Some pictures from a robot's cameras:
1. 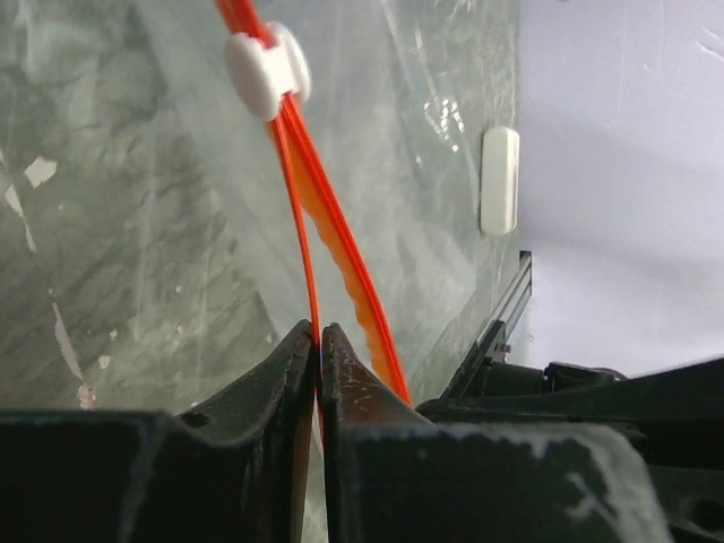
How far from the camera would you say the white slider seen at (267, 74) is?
About 120 millimetres from the camera.
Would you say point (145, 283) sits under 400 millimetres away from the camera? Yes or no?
yes
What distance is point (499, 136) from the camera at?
475 millimetres.
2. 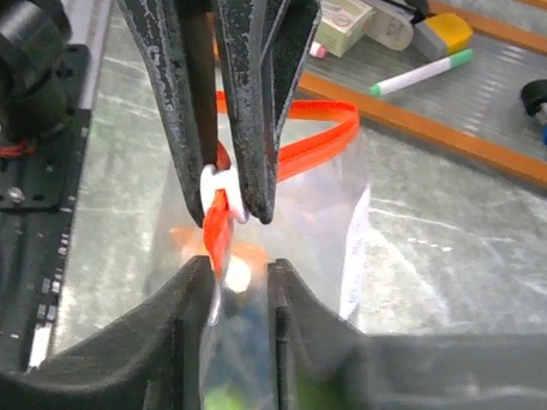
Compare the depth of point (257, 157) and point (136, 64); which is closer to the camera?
Point (257, 157) is in front.
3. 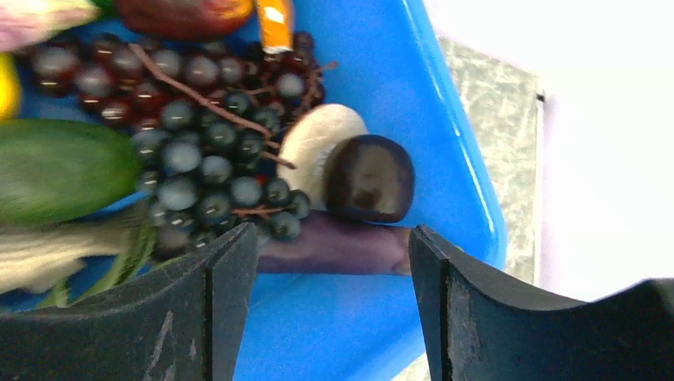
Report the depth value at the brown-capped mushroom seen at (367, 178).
Close to 229 millimetres.
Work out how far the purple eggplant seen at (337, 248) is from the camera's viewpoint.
240 millimetres.
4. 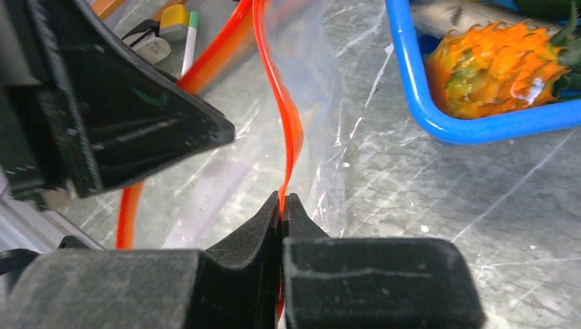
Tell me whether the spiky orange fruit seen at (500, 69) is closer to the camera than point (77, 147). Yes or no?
no
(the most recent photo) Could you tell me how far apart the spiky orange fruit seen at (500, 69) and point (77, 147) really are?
My estimate is 289 millimetres.
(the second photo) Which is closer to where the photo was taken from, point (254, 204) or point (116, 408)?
That would be point (116, 408).
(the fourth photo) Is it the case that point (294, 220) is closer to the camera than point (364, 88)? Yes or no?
yes
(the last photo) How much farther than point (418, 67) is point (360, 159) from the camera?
About 122 millimetres further away.
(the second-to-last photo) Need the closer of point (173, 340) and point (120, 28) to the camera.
Point (173, 340) is nearer the lens.
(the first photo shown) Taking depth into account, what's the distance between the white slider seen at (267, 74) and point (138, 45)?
Estimated: 62 millimetres.
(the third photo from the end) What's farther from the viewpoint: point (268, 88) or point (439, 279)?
Farther: point (439, 279)
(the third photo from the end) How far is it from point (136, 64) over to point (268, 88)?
Straight line: 450 millimetres.
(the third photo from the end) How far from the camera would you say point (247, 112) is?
The camera is 122 millimetres from point (247, 112).
